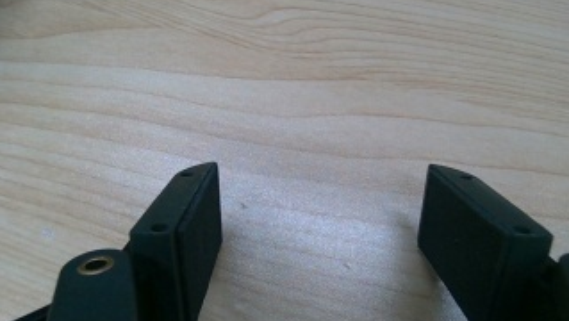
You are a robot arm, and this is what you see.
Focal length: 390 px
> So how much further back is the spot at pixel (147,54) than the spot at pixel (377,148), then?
About 2.3cm further away.
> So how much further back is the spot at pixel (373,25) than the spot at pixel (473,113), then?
About 2.3cm further away.
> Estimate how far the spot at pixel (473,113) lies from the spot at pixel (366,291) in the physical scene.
Just about 7.2cm.
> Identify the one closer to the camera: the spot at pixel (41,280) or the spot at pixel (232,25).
That would be the spot at pixel (41,280).
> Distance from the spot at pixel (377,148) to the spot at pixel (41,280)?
It's about 10.2cm.
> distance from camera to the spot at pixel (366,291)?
Maybe 9.8cm.
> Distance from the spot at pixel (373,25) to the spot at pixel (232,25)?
Estimated: 5.4cm.
